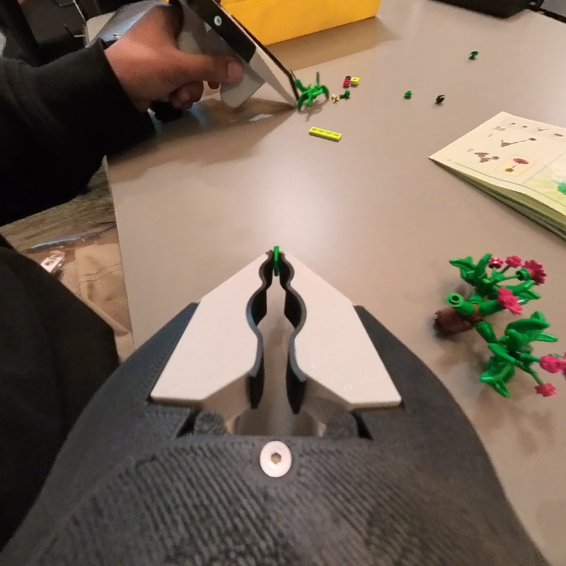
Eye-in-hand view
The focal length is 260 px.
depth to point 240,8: 31 centimeters
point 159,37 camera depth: 22 centimeters
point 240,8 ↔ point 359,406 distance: 44 centimeters
